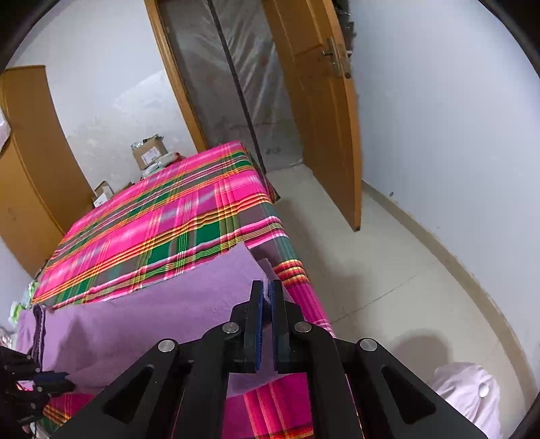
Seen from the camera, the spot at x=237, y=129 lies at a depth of 64 in.
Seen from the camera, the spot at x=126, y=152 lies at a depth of 46 in.
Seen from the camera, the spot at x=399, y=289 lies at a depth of 31 in.
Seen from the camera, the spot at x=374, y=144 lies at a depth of 42 in.
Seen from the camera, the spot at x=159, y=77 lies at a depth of 38 in.
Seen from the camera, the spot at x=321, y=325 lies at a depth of 6 in.
